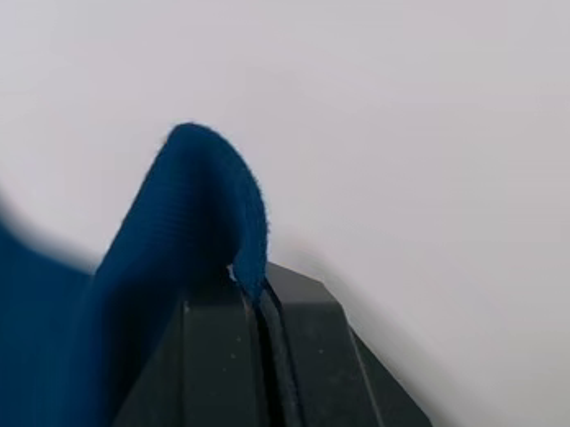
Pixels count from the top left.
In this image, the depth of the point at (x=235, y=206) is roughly 9.6 cm.
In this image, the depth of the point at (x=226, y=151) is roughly 10.1 cm.
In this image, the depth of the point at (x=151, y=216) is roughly 10.2 cm.
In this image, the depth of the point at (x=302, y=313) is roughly 7.3 cm.
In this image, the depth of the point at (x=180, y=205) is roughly 10.1 cm.
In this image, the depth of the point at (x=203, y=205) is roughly 10.2 cm.
